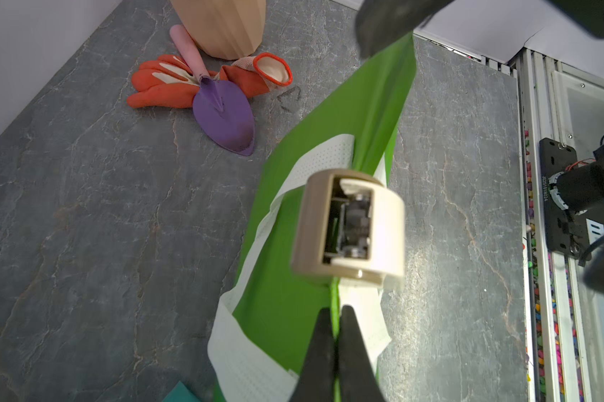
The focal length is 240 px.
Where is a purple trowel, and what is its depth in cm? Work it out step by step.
Pixel: (221, 108)
Edges: (177, 49), (252, 151)
Size in pixels = √((252 − 177)² + (151 − 49)²) = 127 px
Actual size ≈ 18.2 cm
Depth = focal length × actual size ÷ size in pixels = 240 × 18.2 ÷ 127 = 34.4 cm
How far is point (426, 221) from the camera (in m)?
0.352
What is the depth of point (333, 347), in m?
0.075
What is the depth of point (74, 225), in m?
0.268
